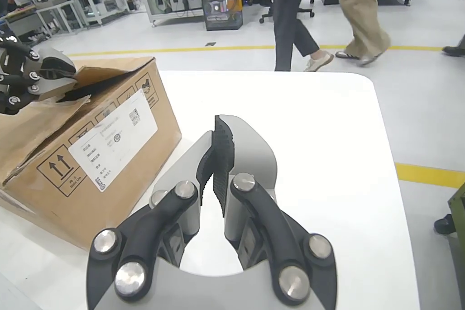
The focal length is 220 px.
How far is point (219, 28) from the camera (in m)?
2.827
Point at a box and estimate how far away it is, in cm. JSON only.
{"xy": [73, 166], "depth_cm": 23.1}
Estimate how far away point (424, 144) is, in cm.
106.8
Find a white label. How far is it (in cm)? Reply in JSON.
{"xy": [109, 146], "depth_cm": 27.2}
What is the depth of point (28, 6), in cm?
371.8
